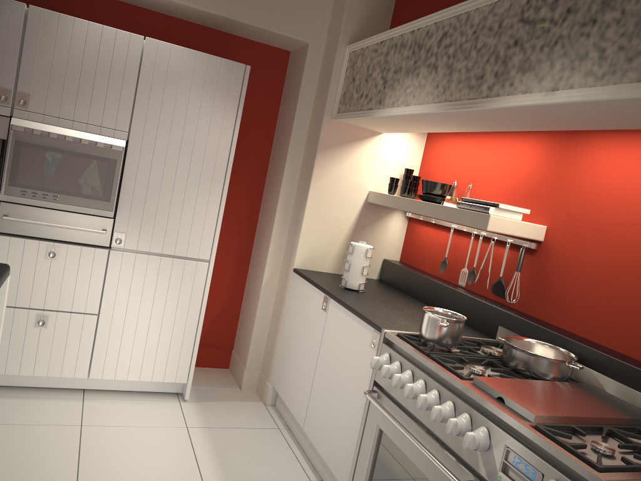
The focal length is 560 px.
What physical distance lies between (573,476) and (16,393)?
10.4ft

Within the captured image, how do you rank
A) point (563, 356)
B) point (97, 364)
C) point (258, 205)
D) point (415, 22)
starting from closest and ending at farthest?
point (563, 356) < point (415, 22) < point (97, 364) < point (258, 205)

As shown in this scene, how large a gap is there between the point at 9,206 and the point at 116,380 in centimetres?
130

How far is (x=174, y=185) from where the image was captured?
3485mm

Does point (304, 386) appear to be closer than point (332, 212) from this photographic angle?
Yes

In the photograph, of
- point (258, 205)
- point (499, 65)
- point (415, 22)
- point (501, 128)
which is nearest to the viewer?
point (499, 65)

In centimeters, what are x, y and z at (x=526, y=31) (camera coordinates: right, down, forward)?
(79, -80, 214)

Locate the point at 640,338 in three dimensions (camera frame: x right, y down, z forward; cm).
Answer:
(135, 43, 233)

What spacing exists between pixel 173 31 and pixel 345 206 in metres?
1.78

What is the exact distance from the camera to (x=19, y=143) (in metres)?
3.12

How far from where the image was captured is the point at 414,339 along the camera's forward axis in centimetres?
258

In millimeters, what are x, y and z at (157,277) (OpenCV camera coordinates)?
(-1041, 259, 3544)

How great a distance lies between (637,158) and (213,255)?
247 cm

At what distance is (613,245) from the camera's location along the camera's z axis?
252 centimetres

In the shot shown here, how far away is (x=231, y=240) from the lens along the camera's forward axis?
4.43 meters

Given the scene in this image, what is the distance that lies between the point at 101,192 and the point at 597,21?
107 inches

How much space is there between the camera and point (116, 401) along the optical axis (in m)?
3.57

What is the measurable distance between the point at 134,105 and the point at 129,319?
4.36 feet

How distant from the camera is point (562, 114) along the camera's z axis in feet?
6.92

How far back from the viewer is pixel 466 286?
344 centimetres

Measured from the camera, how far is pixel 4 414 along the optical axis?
3.13 m

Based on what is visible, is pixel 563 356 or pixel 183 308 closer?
pixel 563 356

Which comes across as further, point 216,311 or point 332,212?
point 216,311
